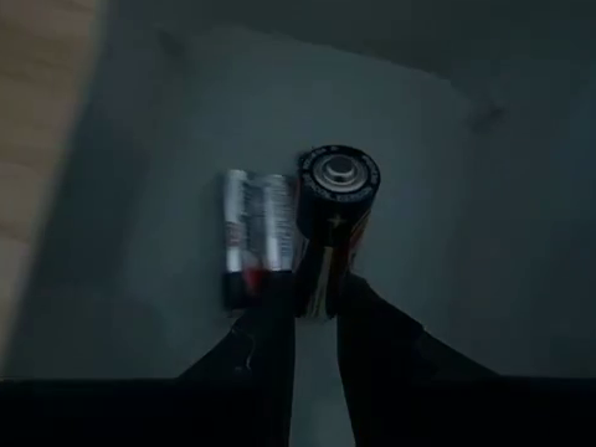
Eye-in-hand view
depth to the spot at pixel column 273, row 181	150 mm
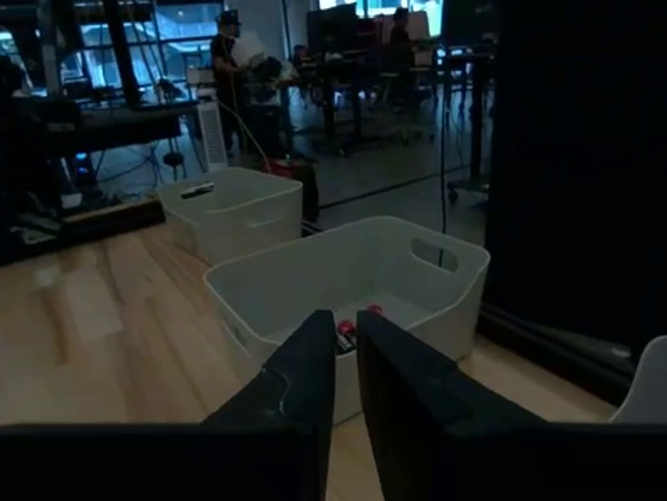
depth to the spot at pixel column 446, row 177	3565 mm
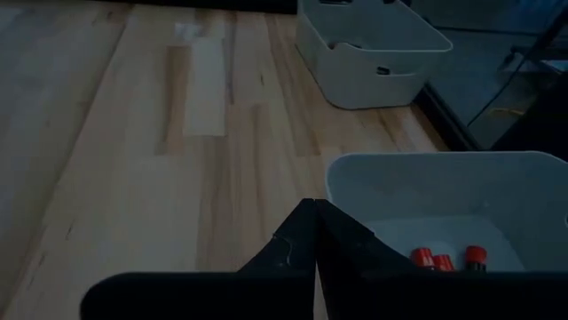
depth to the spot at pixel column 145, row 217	222 mm
